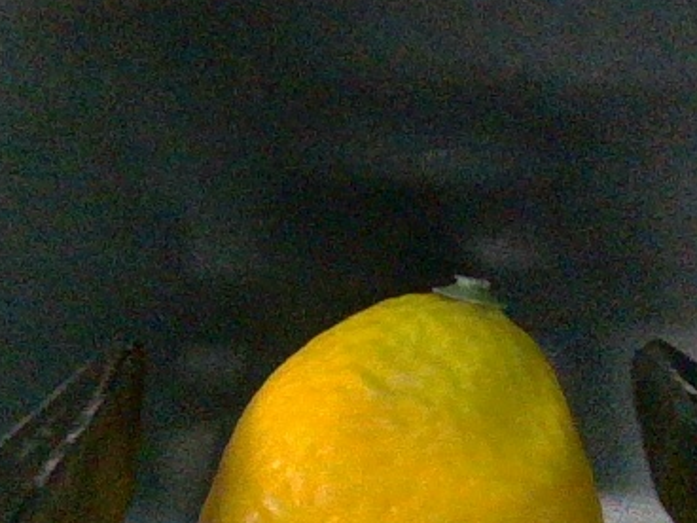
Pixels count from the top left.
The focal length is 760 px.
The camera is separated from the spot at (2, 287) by 11.9 cm.
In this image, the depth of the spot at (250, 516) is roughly 8.1 cm.
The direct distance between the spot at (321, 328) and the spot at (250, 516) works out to 4.3 cm.
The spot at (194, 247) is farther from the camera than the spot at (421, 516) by 4.3 cm.
